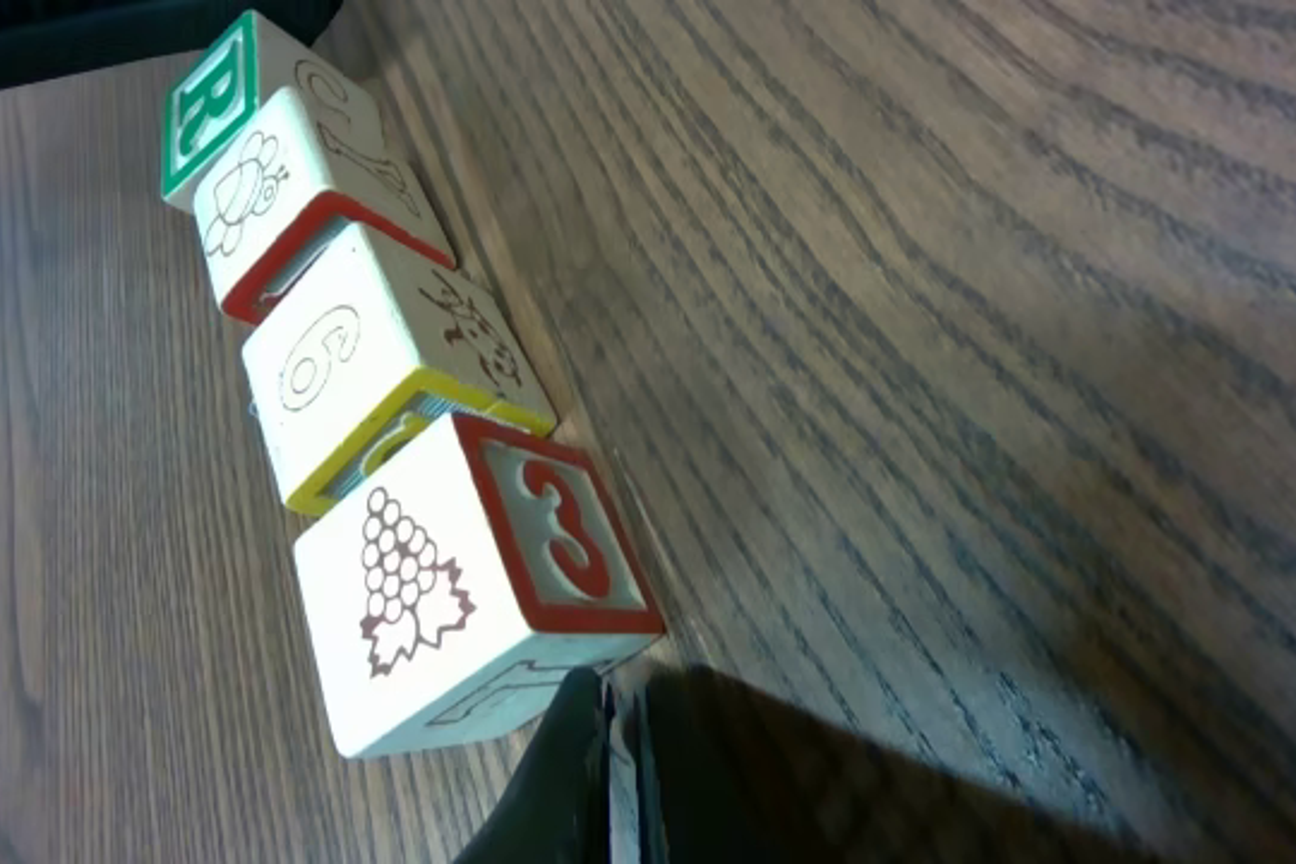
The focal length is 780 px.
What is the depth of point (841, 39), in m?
0.113
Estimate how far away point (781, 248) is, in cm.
10.9
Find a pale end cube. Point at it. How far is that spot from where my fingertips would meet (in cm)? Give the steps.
Where the fingertips would meet: pixel (641, 714), depth ≈ 9.5 cm
Pale end cube: pixel (471, 586), depth ≈ 8.5 cm
Forward = object depth - fingertip depth = 8.5 - 9.5 = -1.0 cm
Right of the fingertips ≈ -1.8 cm
Down from the fingertips ≈ -1.8 cm
Straight-line distance = sqrt(forward^2 + right^2 + down^2) = sqrt((-1.0)^2 + (-1.8)^2 + (-1.8)^2) = 2.7 cm
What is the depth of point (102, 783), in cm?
16.4
